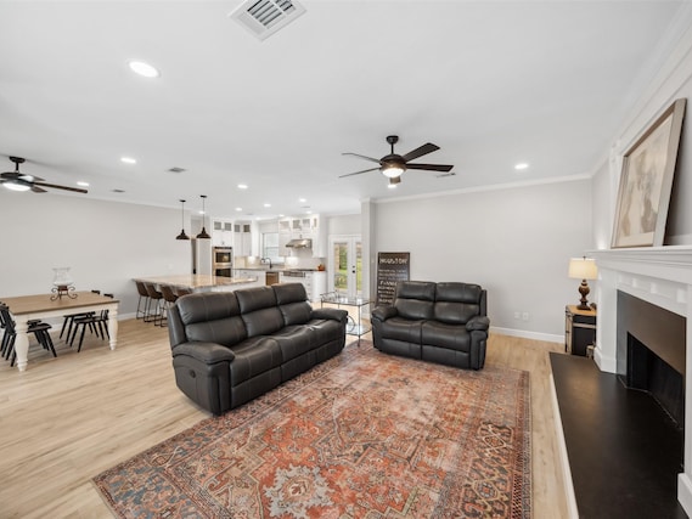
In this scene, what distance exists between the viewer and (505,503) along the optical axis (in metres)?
1.71

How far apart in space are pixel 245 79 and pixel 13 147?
11.4 ft

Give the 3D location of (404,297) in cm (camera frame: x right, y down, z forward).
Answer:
(97, 62, 468)

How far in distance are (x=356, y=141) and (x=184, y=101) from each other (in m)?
1.65

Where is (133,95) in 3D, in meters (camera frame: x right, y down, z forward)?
(-1.70, -1.31, 2.29)

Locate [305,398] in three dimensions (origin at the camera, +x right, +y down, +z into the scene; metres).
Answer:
(-0.41, 1.43, 2.94)

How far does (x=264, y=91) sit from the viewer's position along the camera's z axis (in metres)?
2.23

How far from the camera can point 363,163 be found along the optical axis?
392 centimetres

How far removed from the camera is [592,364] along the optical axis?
9.29ft

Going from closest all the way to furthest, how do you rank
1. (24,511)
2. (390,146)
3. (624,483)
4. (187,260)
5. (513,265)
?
(624,483), (24,511), (390,146), (513,265), (187,260)

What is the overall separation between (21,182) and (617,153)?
21.9ft

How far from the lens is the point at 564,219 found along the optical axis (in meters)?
4.50

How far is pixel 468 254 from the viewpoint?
5412 millimetres

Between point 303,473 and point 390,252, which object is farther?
point 390,252

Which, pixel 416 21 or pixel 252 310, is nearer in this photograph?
pixel 416 21

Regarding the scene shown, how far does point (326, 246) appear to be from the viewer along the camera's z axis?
873 centimetres

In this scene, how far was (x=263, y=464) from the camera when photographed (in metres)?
2.04

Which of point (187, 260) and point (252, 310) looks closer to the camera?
point (252, 310)

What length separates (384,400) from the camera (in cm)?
287

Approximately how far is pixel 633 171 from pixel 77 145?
5.66 m

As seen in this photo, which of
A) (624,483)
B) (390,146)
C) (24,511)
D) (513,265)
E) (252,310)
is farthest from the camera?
(513,265)

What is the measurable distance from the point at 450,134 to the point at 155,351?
5.08 meters

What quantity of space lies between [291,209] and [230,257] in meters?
3.36
